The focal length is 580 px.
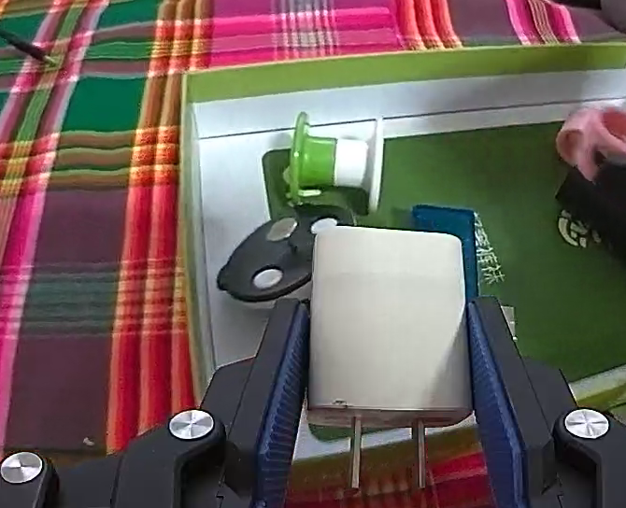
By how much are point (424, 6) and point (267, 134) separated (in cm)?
12.8

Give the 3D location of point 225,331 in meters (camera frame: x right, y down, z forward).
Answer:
(-0.028, 0.025, 0.180)

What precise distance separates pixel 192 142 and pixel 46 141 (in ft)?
0.262

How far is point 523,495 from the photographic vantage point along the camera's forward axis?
73 millimetres

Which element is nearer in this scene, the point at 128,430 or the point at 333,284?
the point at 333,284

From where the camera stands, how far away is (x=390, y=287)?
0.116m

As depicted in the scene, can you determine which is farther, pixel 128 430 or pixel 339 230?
pixel 128 430

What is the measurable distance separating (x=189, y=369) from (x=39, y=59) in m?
0.185

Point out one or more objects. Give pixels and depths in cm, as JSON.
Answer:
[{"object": "white plug adapter", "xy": [389, 326], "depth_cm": 11.3}]

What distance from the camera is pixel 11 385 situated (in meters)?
0.169

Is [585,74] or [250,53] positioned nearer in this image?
[585,74]

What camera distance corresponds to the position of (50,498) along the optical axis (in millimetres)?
72

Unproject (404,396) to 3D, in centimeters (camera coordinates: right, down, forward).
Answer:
(1.7, 2.8, 10.8)

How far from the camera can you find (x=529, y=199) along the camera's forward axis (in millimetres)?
213

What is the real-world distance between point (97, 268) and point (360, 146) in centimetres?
10.2

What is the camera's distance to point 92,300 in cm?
18.8

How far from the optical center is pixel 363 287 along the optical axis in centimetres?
11.6

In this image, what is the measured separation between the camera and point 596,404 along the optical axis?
144 mm
